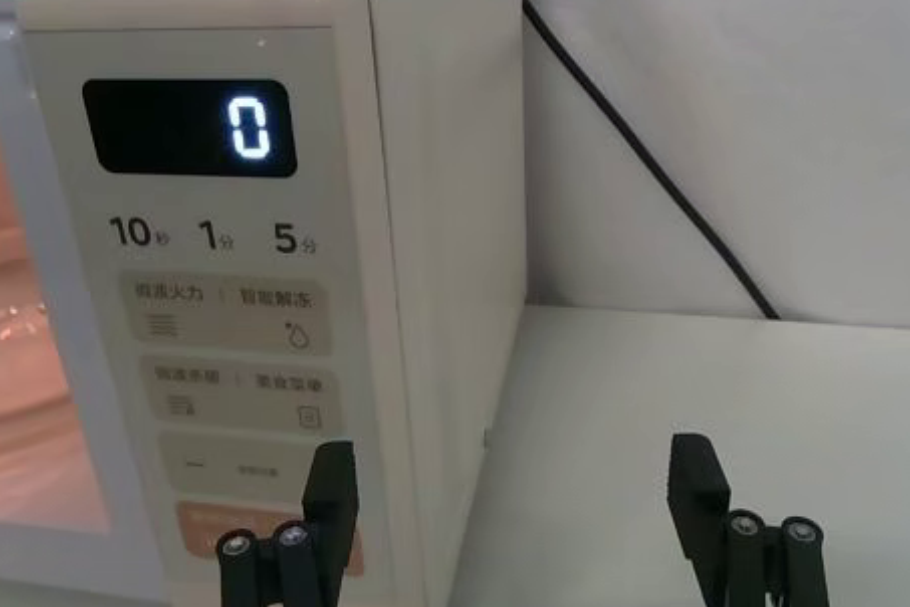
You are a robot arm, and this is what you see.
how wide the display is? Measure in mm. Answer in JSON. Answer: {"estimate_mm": 24}
